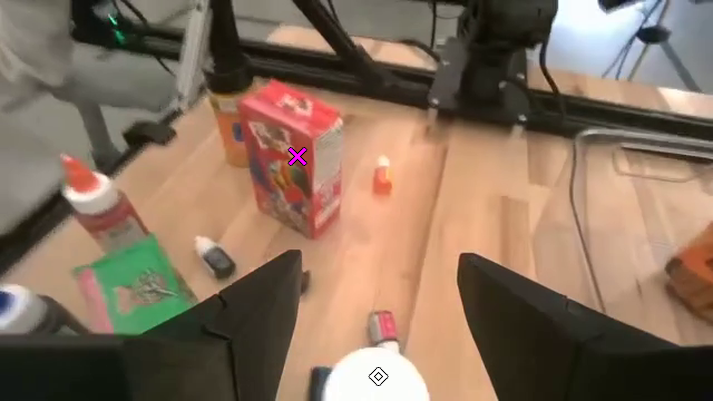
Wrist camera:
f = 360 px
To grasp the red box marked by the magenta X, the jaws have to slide left.
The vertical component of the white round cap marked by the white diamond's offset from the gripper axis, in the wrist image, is 7.0 cm down.
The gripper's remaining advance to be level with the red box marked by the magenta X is 17.4 cm.
